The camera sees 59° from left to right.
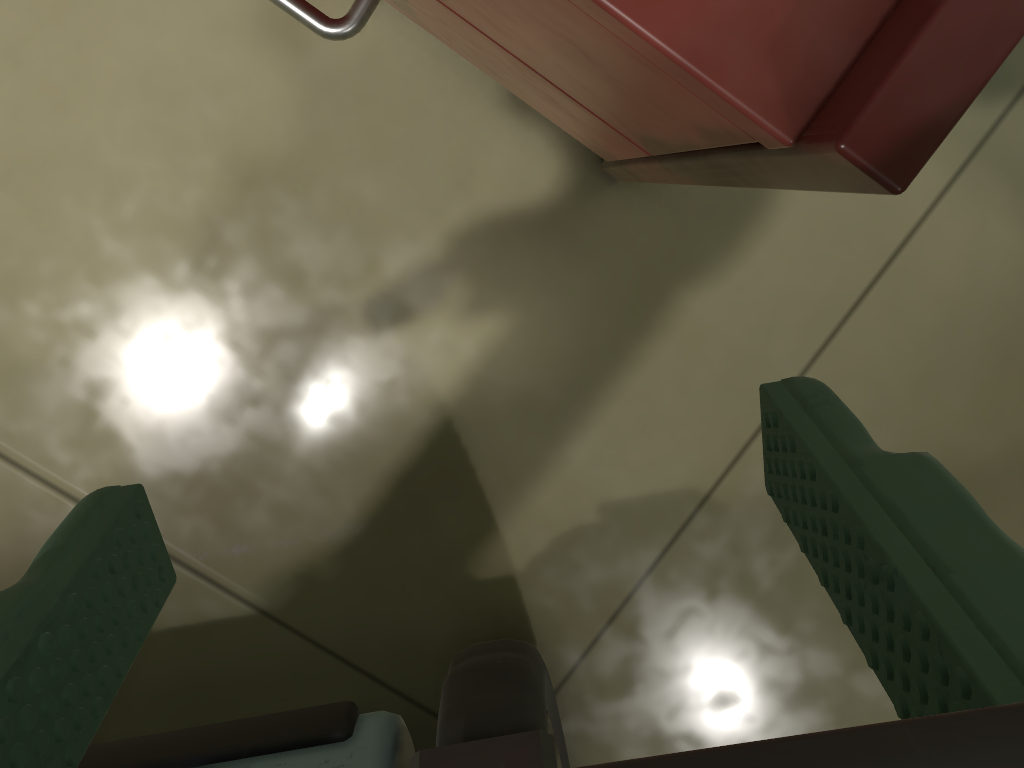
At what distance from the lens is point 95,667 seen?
0.13 metres

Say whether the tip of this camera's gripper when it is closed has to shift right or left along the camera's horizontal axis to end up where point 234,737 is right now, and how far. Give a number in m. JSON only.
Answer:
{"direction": "left", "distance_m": 0.156}

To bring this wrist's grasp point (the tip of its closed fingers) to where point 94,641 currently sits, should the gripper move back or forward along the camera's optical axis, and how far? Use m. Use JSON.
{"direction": "back", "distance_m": 0.025}

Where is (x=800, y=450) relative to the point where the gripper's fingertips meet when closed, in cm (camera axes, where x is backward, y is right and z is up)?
(2.4, 5.0, 0.7)

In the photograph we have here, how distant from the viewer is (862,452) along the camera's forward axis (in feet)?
0.39

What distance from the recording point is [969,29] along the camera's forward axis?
17.4 centimetres

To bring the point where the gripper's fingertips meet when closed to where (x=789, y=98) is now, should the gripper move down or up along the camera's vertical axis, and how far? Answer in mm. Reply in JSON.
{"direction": "up", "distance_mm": 81}

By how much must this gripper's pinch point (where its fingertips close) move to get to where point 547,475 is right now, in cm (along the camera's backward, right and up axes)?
(-50.5, 3.5, -5.0)

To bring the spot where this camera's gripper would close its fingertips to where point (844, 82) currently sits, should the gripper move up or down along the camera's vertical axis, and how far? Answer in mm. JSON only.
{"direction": "up", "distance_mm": 84}

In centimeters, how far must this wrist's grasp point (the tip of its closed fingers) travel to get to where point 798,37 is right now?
12.7

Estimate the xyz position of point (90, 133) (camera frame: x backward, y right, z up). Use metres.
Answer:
(-0.598, -0.281, 0.167)

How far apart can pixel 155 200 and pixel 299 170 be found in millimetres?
101

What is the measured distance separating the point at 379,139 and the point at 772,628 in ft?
1.52

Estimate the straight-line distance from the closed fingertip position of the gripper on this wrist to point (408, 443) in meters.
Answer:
0.50

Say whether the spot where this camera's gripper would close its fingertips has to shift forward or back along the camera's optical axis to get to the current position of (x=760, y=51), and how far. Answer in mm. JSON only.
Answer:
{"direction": "forward", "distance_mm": 47}

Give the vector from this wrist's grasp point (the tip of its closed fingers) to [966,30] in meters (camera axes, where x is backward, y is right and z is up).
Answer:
(-0.023, 0.097, 0.086)

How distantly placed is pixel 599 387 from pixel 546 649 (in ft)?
0.69

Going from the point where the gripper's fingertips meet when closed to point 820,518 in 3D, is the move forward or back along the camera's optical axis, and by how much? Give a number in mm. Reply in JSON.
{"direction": "back", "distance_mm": 30}

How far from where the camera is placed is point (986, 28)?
17.4cm

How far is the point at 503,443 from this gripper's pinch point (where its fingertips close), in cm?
50.0
